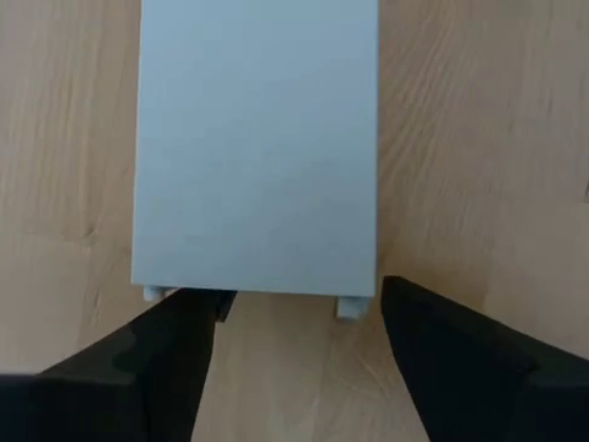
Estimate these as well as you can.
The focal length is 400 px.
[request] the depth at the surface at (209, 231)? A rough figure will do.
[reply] It's about 8 centimetres away.
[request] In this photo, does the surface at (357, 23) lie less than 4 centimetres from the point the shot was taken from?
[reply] no
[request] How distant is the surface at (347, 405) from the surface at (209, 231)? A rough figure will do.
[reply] Roughly 8 centimetres.
